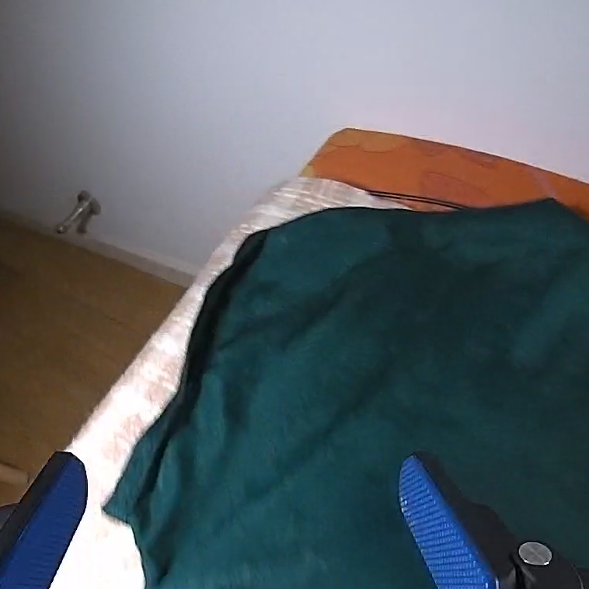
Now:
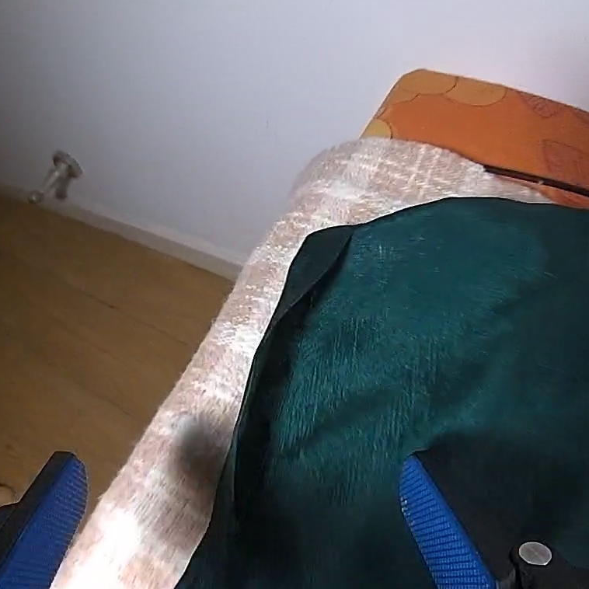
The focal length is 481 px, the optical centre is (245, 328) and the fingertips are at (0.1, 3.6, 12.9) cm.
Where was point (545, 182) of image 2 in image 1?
[413, 199]
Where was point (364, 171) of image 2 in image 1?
[288, 198]
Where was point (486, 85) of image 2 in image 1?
[392, 136]
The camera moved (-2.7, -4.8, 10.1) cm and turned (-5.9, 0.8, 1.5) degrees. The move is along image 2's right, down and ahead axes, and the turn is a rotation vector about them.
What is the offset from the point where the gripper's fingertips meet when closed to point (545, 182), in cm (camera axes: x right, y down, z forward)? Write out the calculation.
Match in image 1: (413, 199)
Lens distortion: too large to triangulate
Estimated depth ~ 16.1 cm
Right of the camera ~ 12.2 cm
Down from the camera ~ -5.9 cm
Offset = (right, down, depth) - fingertips = (12.2, -5.9, 16.1) - (0.1, 3.6, 12.9) = (12.1, -9.5, 3.2) cm
Would closing now pinch that exact spot? no
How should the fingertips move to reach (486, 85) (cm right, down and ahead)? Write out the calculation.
Match in image 1: (392, 136)
Lens distortion: too large to triangulate
Estimated depth ~ 19.9 cm
Right of the camera ~ 12.3 cm
Down from the camera ~ -12.3 cm
Offset = (right, down, depth) - fingertips = (12.3, -12.3, 19.9) - (0.1, 3.6, 12.9) = (12.2, -15.9, 7.0) cm
Would closing now pinch that exact spot? no
